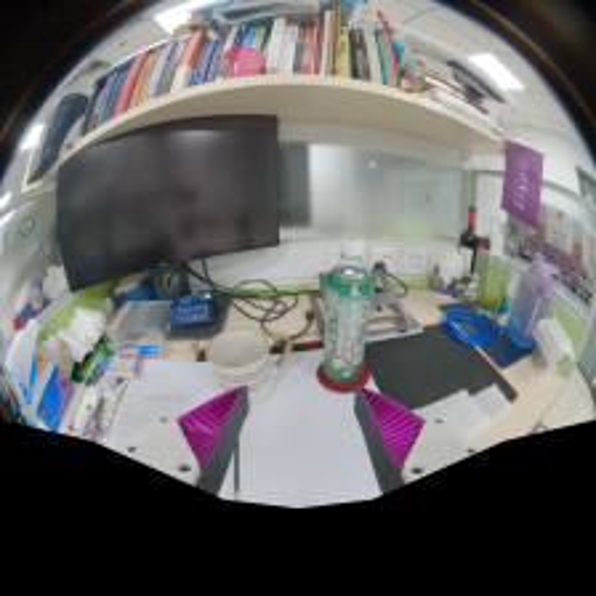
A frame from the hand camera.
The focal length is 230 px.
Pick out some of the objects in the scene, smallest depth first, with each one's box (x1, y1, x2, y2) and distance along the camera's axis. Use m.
1. green plastic bottle: [325, 239, 372, 383], 0.263 m
2. red round coaster: [317, 365, 370, 394], 0.350 m
3. white ceramic mug: [205, 330, 293, 404], 0.354 m
4. black computer monitor: [56, 117, 279, 290], 0.395 m
5. coiled blue cable: [442, 311, 498, 349], 0.419 m
6. dark wine bottle: [460, 208, 479, 274], 0.561 m

